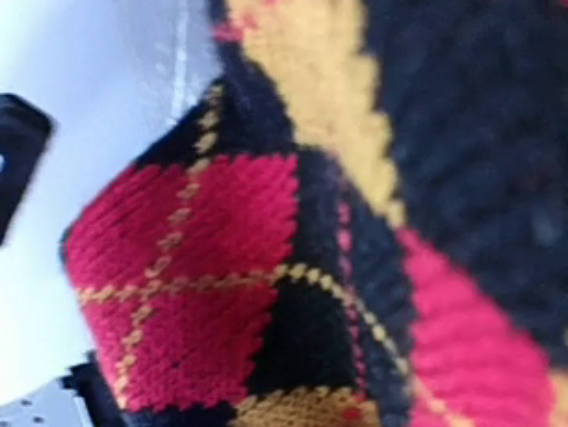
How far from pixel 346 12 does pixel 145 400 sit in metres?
0.059

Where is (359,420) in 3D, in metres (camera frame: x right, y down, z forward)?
(0.010, 0.027, 0.079)

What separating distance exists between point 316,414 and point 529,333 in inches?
1.65

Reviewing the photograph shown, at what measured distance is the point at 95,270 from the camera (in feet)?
0.283

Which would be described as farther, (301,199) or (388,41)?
(301,199)

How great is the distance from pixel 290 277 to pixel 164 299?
17 mm

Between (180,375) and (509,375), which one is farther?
(180,375)

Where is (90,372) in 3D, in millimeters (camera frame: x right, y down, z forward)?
(-167, 131, 515)

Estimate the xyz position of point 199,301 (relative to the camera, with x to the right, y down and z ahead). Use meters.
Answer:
(-0.011, 0.012, 0.084)

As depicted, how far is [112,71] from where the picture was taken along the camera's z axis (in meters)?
0.692

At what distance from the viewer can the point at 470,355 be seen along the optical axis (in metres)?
0.051

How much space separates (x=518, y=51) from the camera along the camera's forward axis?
38 mm

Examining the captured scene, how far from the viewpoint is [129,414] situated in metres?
0.086

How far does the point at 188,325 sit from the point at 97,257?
1.6cm

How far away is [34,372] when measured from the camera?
30.92 inches

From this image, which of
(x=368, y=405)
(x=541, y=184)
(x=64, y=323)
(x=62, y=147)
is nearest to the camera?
(x=541, y=184)

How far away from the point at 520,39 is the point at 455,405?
0.034m

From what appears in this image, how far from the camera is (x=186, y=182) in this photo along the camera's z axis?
0.277 ft

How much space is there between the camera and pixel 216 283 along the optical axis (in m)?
0.084

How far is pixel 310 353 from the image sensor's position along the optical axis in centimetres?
8.2

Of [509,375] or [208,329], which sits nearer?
[509,375]

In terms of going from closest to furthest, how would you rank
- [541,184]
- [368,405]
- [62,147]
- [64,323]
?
[541,184], [368,405], [62,147], [64,323]

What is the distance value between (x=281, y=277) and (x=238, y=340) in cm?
1.0
